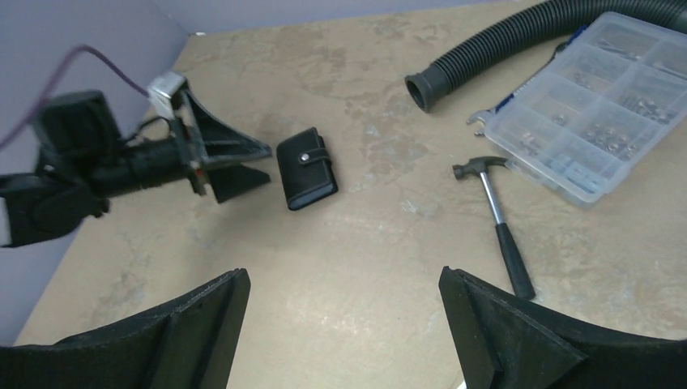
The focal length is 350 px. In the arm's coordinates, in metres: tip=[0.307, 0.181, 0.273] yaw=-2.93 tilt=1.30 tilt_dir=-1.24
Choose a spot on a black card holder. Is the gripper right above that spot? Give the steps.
Black card holder: at (304, 160)
Going straight down, the gripper lands at: (442, 355)
Gap right in the image ≈ -0.143 m
Gap up in the image ≈ 0.248 m
Image right, in the arm's axes = (cos(yaw), sin(yaw)) = (cos(-2.93), sin(-2.93)) = (-0.978, -0.210)
Image up, in the arm's axes = (-sin(yaw), cos(yaw)) = (0.210, -0.978)
Move = gap right × image right + gap up × image up = -0.143 × (-0.978, -0.210) + 0.248 × (0.210, -0.978) = (0.192, -0.213) m
Goal = tip + move = (0.307, 0.181) + (0.192, -0.213) = (0.499, -0.032) m
Length of the move = √(0.192² + (-0.213)²) = 0.287 m
Lined up (within 0.02 m)? 0.287 ≥ 0.02, so no
